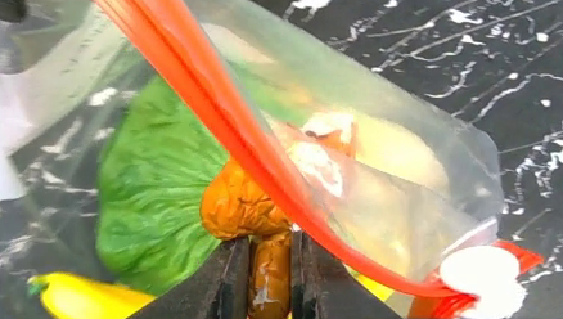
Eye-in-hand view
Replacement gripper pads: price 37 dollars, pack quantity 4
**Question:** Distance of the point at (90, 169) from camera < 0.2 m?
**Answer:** no

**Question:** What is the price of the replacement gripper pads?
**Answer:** 37 dollars

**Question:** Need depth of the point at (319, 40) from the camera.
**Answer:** around 0.385 m

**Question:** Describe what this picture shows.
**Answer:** A dark gripper holds a wrinkled orange object at a clear zip bag with a red-orange strip, with green and yellow items around it, on a black surface with white veins.

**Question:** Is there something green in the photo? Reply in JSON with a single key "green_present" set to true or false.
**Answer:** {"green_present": true}

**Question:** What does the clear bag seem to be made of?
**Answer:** Transparent plastic

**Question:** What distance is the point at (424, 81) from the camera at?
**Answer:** around 0.363 m

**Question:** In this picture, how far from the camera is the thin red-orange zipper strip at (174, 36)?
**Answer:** around 0.089 m

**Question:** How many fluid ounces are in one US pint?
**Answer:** 16 fluid ounces

